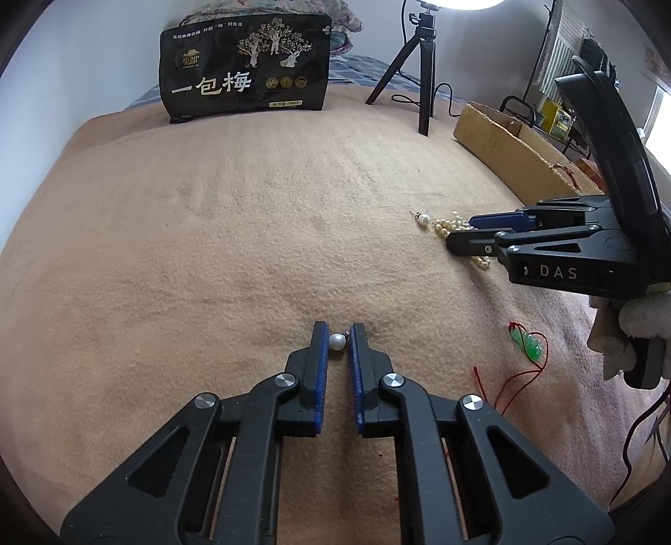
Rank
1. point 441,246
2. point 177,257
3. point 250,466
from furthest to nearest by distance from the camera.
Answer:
point 441,246
point 177,257
point 250,466

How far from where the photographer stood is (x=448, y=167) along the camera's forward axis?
257 mm

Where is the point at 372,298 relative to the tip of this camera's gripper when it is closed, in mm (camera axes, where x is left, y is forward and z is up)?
(-20, 8, 16)

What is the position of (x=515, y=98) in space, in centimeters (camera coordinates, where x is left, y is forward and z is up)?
(-131.5, 125.2, 122.1)

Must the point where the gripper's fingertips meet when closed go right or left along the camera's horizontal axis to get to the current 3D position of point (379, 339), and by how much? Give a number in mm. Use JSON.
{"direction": "right", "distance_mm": 22}

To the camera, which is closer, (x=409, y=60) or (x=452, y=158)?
(x=452, y=158)

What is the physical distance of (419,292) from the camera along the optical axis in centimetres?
14.5

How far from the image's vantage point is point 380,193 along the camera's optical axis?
202 mm

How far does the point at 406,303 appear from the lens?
140 mm

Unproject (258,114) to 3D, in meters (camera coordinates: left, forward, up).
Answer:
(0.103, 0.292, 0.200)

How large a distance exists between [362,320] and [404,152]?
0.211 meters

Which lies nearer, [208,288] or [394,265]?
[208,288]

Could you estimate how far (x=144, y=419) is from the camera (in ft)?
0.259

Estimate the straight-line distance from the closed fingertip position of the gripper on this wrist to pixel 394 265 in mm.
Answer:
55

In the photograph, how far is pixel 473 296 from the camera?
0.486 ft

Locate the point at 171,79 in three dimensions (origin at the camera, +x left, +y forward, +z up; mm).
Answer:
(219, 222, 244)

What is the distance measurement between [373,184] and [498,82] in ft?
7.475

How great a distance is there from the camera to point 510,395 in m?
0.108

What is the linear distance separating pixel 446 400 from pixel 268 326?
0.087 m

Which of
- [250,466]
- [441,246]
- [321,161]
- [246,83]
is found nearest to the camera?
[250,466]

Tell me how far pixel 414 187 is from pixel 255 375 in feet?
0.636

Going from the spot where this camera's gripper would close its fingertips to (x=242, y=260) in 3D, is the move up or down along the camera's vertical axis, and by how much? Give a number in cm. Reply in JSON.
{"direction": "up", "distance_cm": 3.7}

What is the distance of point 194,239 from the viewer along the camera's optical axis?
0.485 feet

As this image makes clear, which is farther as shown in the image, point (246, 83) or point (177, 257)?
point (246, 83)

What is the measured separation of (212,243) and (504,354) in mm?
191

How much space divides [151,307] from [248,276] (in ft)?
0.199

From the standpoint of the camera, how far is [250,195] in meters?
0.181
